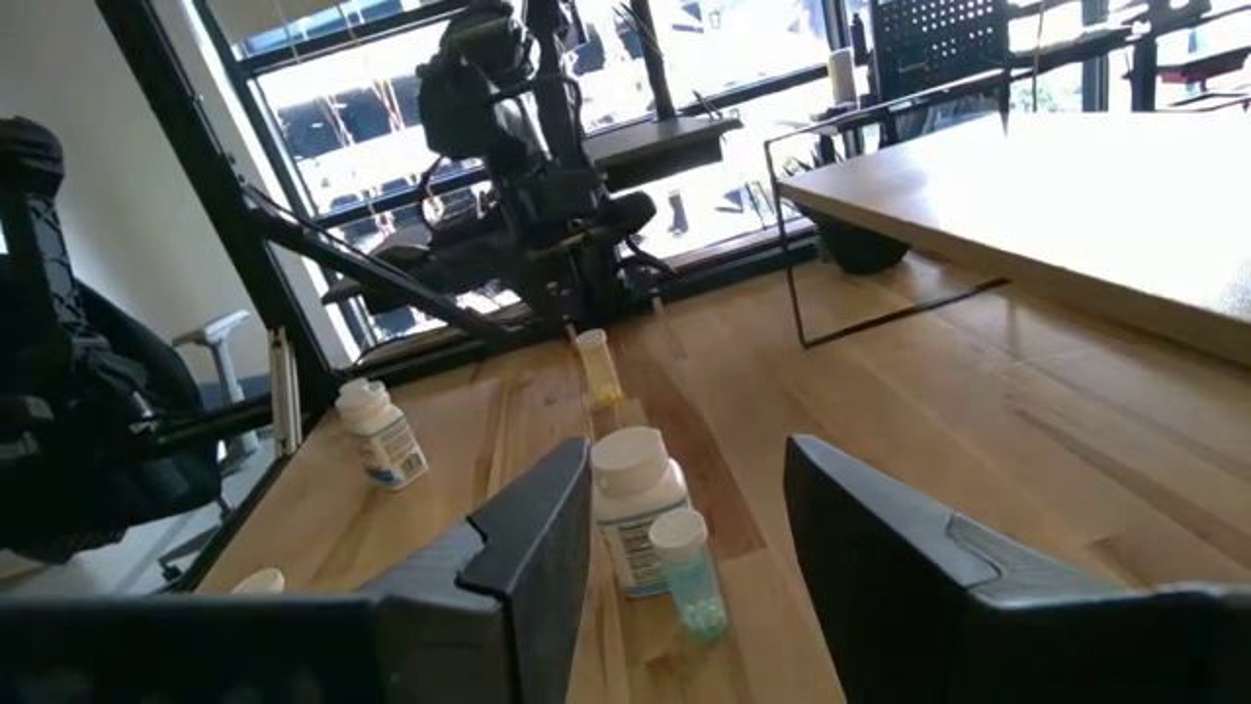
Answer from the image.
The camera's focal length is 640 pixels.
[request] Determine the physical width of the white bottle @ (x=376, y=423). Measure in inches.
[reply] It measures about 1.6 in.
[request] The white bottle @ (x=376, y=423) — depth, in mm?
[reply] The camera is 502 mm from the white bottle @ (x=376, y=423).
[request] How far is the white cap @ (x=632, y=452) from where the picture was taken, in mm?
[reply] It's 319 mm away.
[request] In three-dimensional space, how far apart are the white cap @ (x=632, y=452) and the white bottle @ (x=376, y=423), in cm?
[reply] The distance is about 27.4 cm.
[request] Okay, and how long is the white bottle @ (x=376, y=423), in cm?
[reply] Maybe 9.4 cm.
